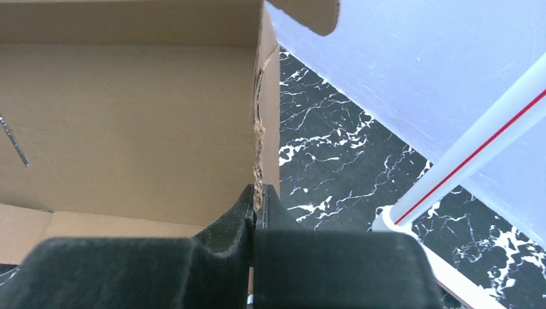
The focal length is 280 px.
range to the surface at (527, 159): 34.4 centimetres
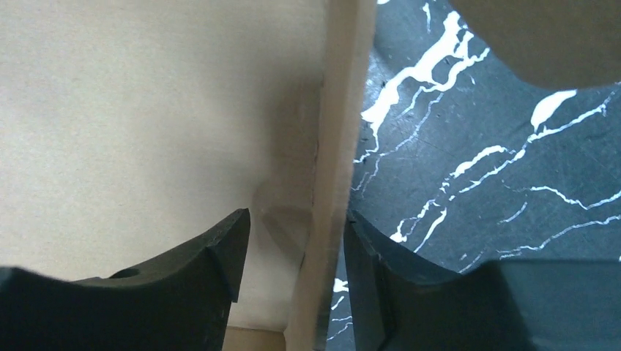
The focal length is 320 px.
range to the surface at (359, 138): 15.2 centimetres
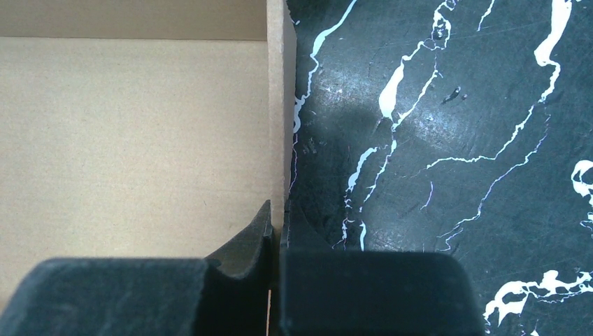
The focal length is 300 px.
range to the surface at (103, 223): 18.4 centimetres
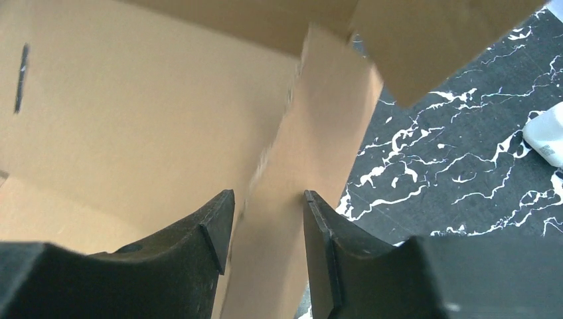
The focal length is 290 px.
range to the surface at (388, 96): 31.9 centimetres
